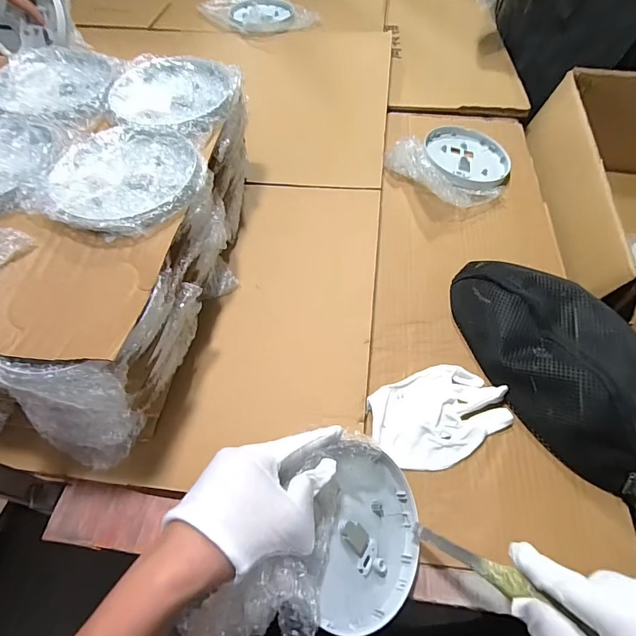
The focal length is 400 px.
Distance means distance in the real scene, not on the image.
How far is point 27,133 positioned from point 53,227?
135 millimetres

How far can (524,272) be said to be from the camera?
1.508 ft

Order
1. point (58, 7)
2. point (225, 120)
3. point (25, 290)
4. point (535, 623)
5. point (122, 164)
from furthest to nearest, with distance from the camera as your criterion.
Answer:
point (58, 7), point (225, 120), point (122, 164), point (25, 290), point (535, 623)

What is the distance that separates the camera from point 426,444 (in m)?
0.40

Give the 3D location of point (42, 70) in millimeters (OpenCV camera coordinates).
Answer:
(-327, -294, 475)

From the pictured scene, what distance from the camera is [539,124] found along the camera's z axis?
0.71m

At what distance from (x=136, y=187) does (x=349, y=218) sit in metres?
0.27

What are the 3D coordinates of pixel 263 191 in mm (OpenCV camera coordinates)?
(-79, -183, 578)

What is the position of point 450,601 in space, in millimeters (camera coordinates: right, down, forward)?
(113, 242, 342)

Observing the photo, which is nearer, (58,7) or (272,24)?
(58,7)

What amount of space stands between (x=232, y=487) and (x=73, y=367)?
144 mm

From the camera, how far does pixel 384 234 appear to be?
21.87 inches

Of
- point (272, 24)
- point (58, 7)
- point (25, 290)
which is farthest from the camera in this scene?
point (272, 24)

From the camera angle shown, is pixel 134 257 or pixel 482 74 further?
pixel 482 74

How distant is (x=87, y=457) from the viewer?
0.38 m

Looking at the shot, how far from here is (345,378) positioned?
16.64 inches

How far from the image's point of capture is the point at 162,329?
0.35 m

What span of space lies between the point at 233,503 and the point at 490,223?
50.7cm

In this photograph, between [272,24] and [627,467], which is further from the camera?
[272,24]

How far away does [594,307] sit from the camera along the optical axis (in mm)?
434

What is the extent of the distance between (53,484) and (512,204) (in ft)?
2.17

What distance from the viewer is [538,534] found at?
367mm

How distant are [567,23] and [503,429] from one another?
2.558 ft
